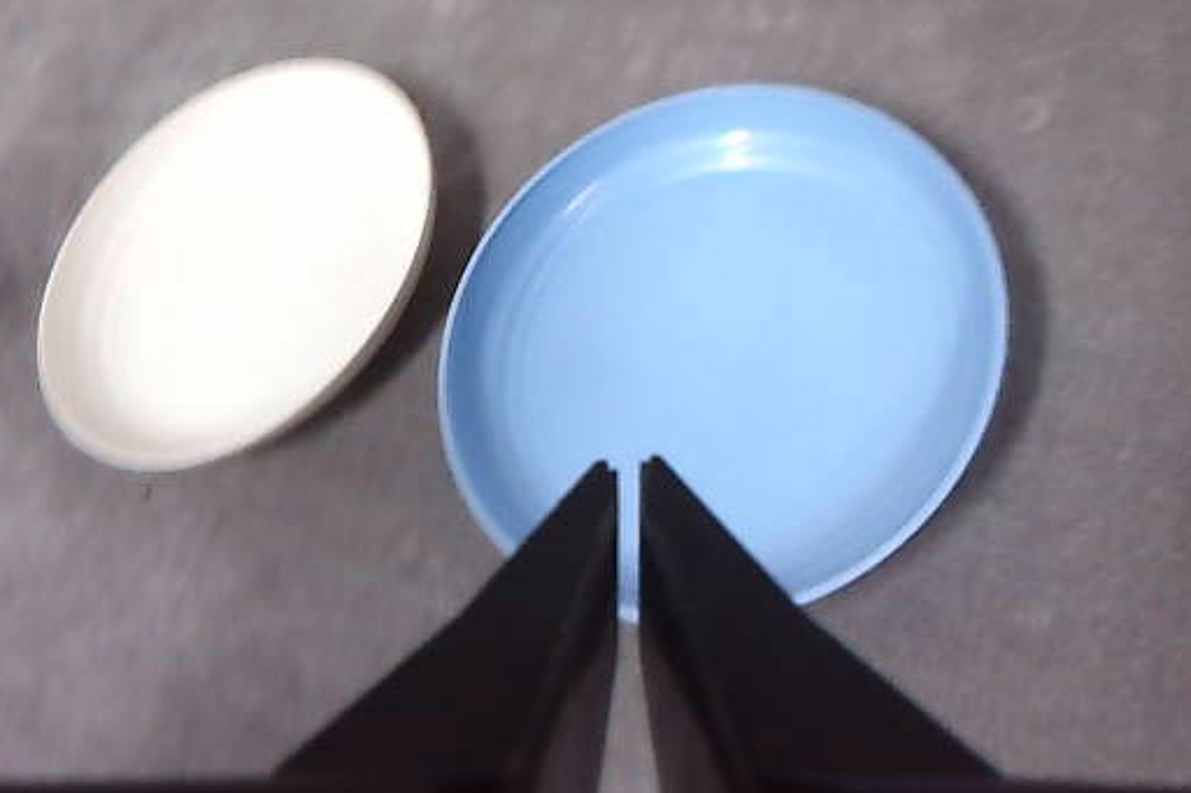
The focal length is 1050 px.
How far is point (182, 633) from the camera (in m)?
0.40
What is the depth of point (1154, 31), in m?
0.38
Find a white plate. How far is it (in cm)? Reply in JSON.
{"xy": [240, 259], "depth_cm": 48.4}
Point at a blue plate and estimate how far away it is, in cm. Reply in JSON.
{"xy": [740, 287], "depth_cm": 38.6}
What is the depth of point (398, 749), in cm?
6.9
